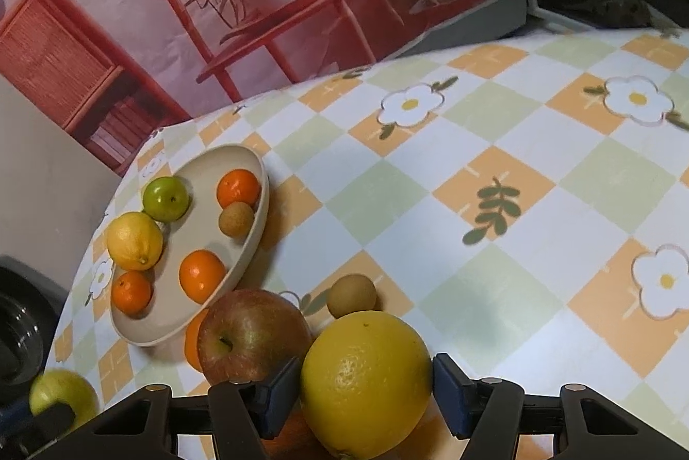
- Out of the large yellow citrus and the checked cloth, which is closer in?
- Looks like the large yellow citrus.
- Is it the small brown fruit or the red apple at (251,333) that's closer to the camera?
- Going with the red apple.
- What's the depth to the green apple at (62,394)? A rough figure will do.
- I'd estimate 0.16 meters.
